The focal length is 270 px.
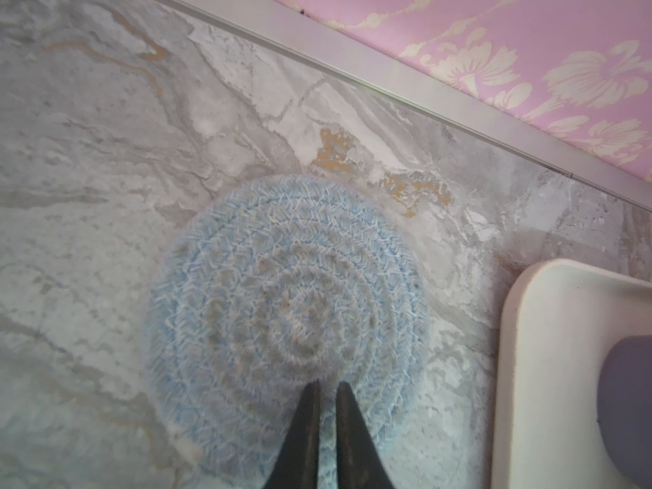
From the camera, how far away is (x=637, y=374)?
0.140 meters

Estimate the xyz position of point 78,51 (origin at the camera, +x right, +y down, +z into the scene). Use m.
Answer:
(-0.083, -0.060, 0.091)

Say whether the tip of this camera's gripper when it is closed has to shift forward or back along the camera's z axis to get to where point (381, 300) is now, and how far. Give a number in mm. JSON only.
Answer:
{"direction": "forward", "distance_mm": 20}

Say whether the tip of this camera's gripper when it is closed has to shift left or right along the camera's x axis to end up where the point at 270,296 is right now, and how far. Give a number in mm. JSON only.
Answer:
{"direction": "left", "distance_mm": 20}

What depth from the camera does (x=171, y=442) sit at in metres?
0.090

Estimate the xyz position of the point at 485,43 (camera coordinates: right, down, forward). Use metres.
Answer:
(0.080, -0.094, 0.135)

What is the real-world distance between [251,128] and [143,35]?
1.84 inches

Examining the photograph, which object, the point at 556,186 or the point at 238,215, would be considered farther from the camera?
the point at 556,186

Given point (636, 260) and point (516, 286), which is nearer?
point (516, 286)

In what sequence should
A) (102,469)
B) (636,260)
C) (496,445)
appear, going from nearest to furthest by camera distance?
(102,469) < (496,445) < (636,260)

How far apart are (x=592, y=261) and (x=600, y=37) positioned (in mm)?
112

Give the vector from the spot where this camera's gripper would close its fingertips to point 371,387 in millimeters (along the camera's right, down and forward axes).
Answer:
(18, 3, 13)

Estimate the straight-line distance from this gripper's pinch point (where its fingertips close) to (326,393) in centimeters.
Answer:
0.6

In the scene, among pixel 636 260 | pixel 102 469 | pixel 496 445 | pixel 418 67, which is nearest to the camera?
pixel 102 469

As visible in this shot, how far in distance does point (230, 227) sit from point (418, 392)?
10.1 cm

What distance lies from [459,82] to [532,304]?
0.122 m

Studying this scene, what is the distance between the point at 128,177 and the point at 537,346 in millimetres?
192

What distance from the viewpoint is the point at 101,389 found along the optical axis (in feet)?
0.282

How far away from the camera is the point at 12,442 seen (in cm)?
7.9

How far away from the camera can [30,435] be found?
0.080 metres

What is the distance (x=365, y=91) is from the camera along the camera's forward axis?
0.126 metres

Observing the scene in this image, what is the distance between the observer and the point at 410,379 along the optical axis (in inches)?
4.62

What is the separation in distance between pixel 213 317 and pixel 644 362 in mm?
209

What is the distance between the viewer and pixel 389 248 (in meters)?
0.121

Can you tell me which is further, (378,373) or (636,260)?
(636,260)

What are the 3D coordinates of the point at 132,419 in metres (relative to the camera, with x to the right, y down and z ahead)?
(-0.061, 0.051, 0.088)

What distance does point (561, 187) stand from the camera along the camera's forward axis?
0.529 feet
